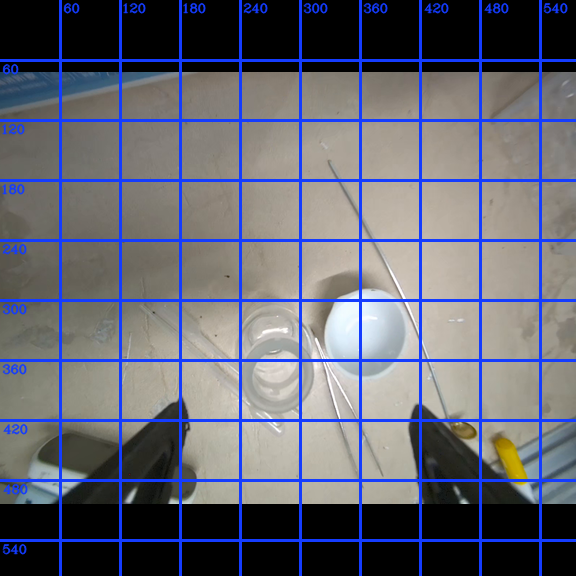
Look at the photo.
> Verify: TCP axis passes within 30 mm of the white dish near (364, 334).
No.
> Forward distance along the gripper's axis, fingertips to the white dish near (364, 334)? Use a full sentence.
In the gripper's forward direction, the gap from the tips to the white dish near (364, 334) measures 90 mm.
